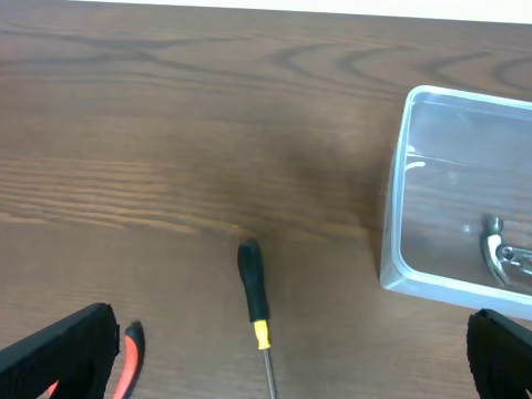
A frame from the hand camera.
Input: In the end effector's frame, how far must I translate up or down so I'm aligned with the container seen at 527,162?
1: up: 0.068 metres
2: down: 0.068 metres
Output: 2
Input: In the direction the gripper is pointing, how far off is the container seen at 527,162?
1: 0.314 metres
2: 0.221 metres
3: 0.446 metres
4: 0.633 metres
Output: 1
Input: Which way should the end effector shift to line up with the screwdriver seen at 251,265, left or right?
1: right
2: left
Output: 2
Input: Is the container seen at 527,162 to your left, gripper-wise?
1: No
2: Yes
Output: 1
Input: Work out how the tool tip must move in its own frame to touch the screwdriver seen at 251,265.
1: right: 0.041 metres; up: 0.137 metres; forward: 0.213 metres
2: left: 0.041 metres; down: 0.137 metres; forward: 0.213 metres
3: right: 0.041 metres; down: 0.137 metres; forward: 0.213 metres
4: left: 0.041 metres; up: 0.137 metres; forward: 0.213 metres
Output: 2
